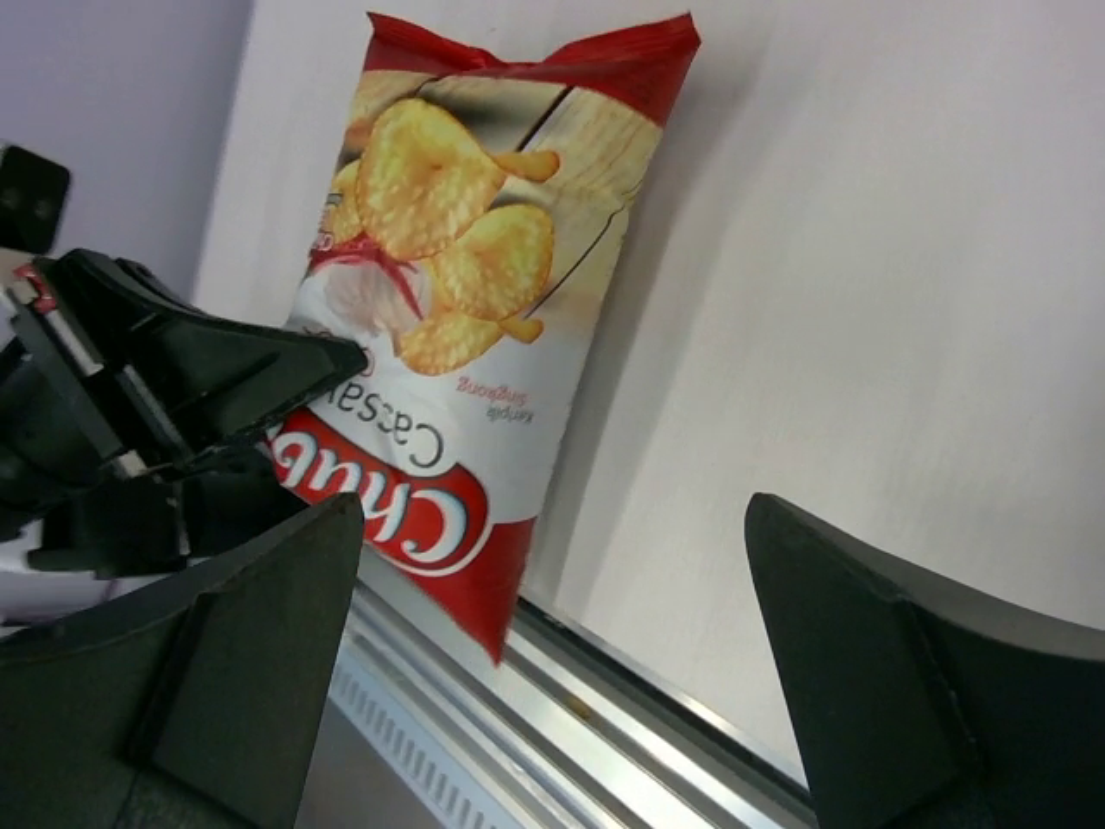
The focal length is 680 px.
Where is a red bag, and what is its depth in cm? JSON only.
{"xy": [489, 173], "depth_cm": 25.1}
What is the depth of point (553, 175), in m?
0.250
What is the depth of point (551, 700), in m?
0.335
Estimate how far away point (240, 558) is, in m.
0.105
